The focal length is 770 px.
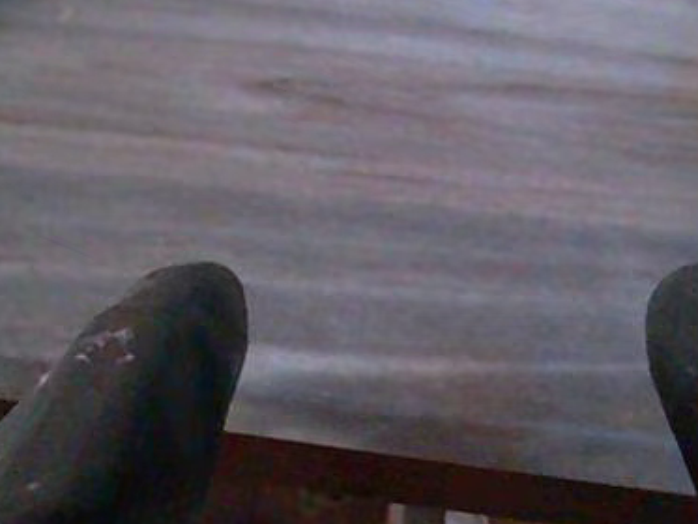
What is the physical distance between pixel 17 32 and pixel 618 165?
0.626 ft

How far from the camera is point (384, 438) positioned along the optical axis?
0.485ft

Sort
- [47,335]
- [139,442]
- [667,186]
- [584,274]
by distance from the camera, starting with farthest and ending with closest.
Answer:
[667,186]
[584,274]
[47,335]
[139,442]

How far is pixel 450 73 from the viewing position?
0.868ft

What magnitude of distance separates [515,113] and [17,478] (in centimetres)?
21.2

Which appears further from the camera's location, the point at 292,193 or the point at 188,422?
the point at 292,193

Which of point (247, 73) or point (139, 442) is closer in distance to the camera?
point (139, 442)

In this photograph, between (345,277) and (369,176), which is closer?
(345,277)

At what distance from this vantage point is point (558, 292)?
0.182 meters

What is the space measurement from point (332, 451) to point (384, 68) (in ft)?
0.501

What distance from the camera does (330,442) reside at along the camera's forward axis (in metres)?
0.147

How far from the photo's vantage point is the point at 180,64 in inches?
9.59

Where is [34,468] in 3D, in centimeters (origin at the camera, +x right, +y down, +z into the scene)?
(-2.5, 1.7, 6.3)

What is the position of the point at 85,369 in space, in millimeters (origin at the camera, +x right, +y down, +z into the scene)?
(-25, 10, 73)

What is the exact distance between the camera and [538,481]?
148 millimetres

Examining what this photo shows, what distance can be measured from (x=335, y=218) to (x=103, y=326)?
0.379 ft

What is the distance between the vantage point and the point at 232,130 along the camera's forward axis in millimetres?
218

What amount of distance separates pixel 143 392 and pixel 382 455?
83 mm

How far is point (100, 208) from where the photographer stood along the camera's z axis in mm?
185

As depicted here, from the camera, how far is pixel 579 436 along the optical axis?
153mm

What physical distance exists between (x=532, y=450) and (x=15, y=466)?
4.27 inches

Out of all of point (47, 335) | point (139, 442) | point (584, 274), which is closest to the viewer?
point (139, 442)

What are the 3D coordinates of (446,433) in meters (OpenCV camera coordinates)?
(0.019, 0.034, 0.150)
